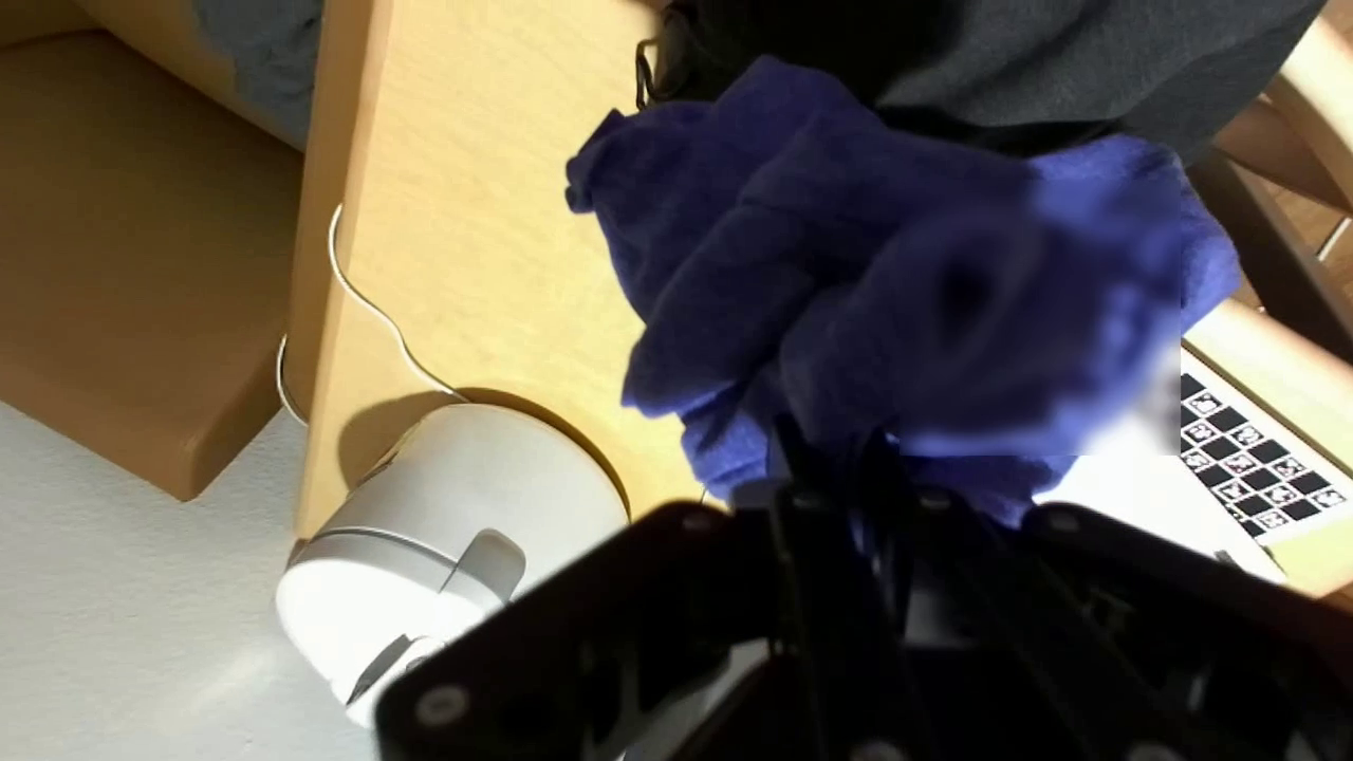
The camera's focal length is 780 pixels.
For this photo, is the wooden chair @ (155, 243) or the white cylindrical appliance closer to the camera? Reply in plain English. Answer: That would be the white cylindrical appliance.
